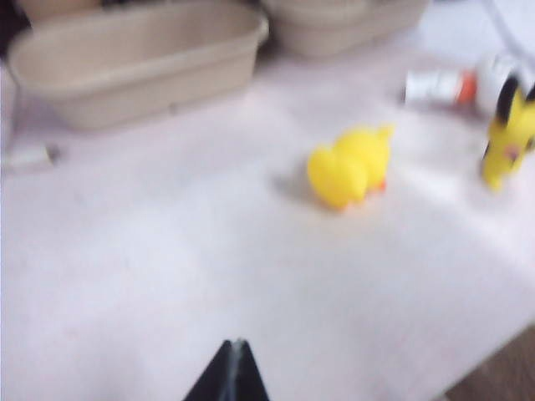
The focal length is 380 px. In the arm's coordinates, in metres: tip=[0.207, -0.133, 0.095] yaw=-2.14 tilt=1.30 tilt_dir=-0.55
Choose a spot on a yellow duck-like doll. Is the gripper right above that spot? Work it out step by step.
Yellow duck-like doll: at (344, 170)
Where the gripper would land: below the image
Error right in the image ≈ 0.043 m
Error up in the image ≈ 0.115 m
Image right, in the arm's axes = (cos(yaw), sin(yaw)) = (cos(-2.14), sin(-2.14)) = (-0.539, -0.842)
Image up, in the arm's axes = (-sin(yaw), cos(yaw)) = (0.842, -0.539)
Move = error right * image right + error up * image up = 0.043 * (-0.539, -0.842) + 0.115 * (0.842, -0.539) = (0.074, -0.098) m
Goal = tip + move = (0.207, -0.133) + (0.074, -0.098) = (0.281, -0.231) m
Length of the move = sqrt(0.074^2 + (-0.098)^2) = 0.123 m
Lined up (within 0.02 m)? 0.123 >= 0.02, so no
